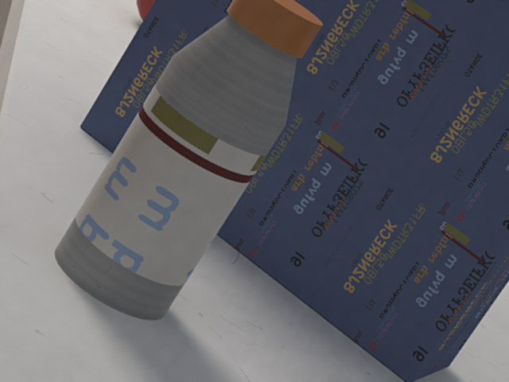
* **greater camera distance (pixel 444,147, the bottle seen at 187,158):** pixel 444,147
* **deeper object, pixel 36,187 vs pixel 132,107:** pixel 132,107
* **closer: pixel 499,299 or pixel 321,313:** pixel 321,313
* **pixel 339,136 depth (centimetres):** 63
